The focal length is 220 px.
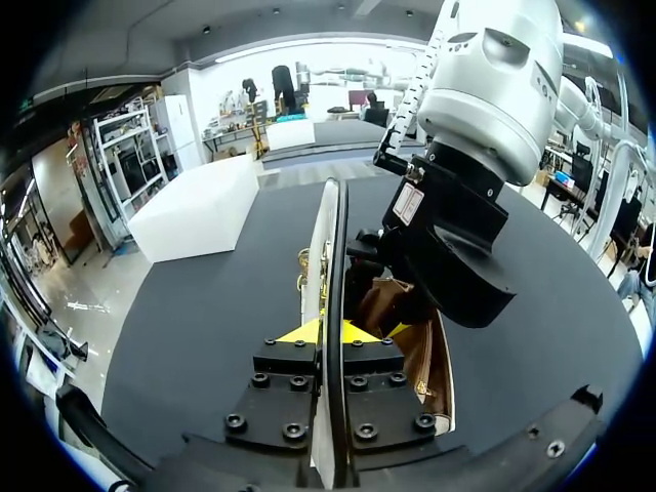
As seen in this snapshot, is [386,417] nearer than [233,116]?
Yes

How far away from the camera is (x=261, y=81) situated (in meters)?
3.935

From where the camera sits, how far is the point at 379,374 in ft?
0.237

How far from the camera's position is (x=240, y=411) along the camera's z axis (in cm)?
5.1

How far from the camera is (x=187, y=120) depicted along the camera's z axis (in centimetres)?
370.0

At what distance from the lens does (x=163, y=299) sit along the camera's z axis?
1.248 ft

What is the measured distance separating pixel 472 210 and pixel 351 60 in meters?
1.477

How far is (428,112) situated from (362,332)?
0.139m

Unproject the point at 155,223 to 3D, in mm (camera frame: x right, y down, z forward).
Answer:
(-440, -53, 424)

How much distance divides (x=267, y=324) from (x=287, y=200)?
1.480ft

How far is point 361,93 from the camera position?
3.781 meters

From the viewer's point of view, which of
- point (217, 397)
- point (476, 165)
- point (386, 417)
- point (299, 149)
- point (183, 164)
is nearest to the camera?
point (386, 417)

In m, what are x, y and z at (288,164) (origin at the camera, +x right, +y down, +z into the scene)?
(-0.221, -0.455, 1.161)

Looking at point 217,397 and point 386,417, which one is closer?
point 386,417

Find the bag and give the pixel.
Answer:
(415, 354)

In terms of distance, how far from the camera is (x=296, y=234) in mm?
525

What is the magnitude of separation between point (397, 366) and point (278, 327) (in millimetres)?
283

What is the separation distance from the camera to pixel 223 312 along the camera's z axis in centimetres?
35.3
